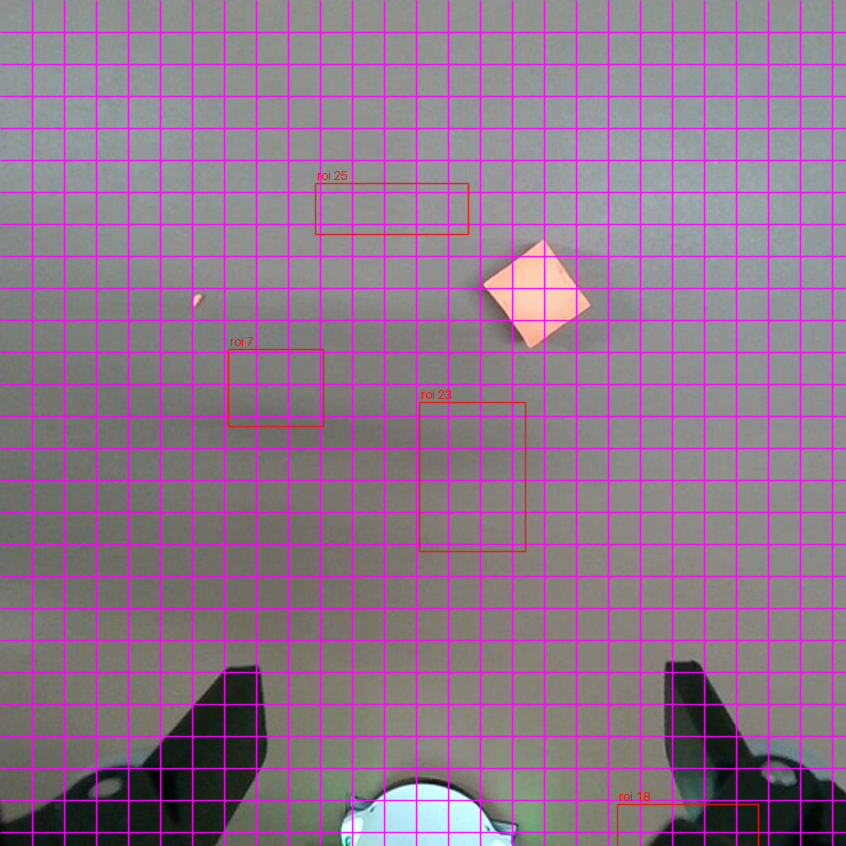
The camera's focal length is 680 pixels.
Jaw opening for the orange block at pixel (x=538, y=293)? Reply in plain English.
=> To fit around the orange block at pixel (x=538, y=293), the fingers should spread 6.4 centimetres.
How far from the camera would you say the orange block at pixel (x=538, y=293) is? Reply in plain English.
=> The range from the camera to the orange block at pixel (x=538, y=293) is 55.8 centimetres.
